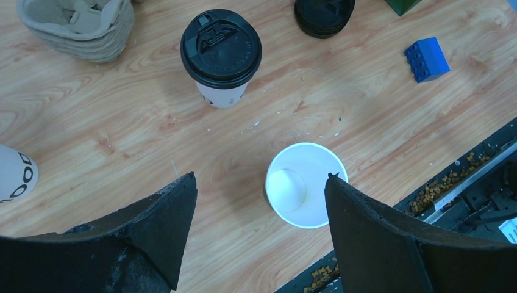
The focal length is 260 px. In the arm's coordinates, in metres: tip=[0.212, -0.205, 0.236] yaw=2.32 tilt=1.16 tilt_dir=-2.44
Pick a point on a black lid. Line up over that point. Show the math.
Black lid: at (221, 46)
Going straight down, the gripper lands at: (239, 203)
Offset right in the image ≈ -0.032 m
Offset up in the image ≈ 0.158 m
Image right, in the arm's axes = (cos(yaw), sin(yaw)) = (cos(2.32), sin(2.32)) = (-0.681, 0.732)
Image up, in the arm's axes = (-sin(yaw), cos(yaw)) = (-0.732, -0.681)
Move = offset right × image right + offset up × image up = -0.032 × (-0.681, 0.732) + 0.158 × (-0.732, -0.681) = (-0.094, -0.131) m
Target = tip + move = (0.212, -0.205) + (-0.094, -0.131) = (0.118, -0.336) m
Length of the move = √((-0.094)² + (-0.131)²) = 0.161 m
Lined up already (within 0.02 m)? 0.161 ≥ 0.02, so no
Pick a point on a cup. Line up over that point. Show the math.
Cup: at (302, 165)
Going straight down, the gripper lands at: (239, 203)
Offset right in the image ≈ 0.078 m
Offset up in the image ≈ 0.048 m
Image right, in the arm's axes = (cos(yaw), sin(yaw)) = (cos(2.32), sin(2.32)) = (-0.681, 0.732)
Image up, in the arm's axes = (-sin(yaw), cos(yaw)) = (-0.732, -0.681)
Move = offset right × image right + offset up × image up = 0.078 × (-0.681, 0.732) + 0.048 × (-0.732, -0.681) = (-0.088, 0.024) m
Target = tip + move = (0.212, -0.205) + (-0.088, 0.024) = (0.124, -0.181) m
Length of the move = √((-0.088)² + 0.024²) = 0.091 m
Lined up already (within 0.02 m)? 0.091 ≥ 0.02, so no
